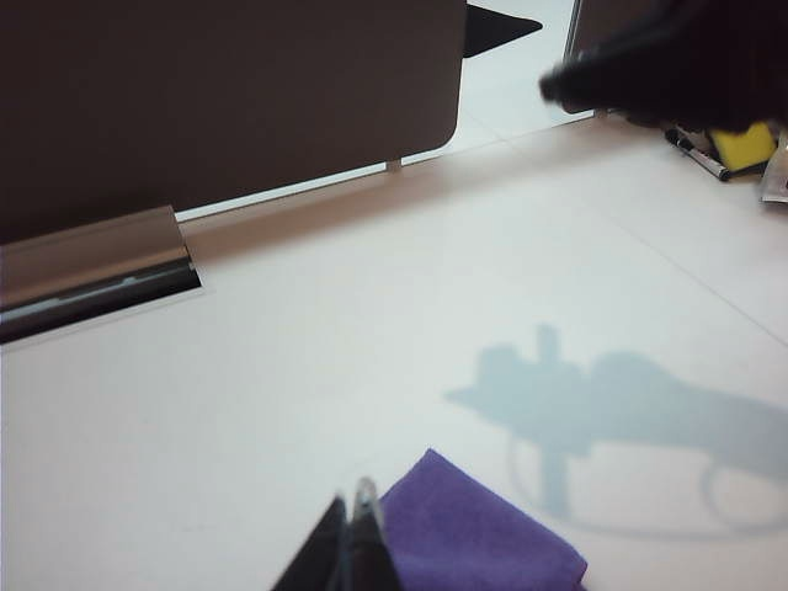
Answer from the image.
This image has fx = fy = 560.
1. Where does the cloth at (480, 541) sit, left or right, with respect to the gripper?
right
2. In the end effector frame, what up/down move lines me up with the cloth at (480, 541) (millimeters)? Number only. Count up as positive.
-271
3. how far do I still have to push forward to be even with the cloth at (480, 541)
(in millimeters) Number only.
205
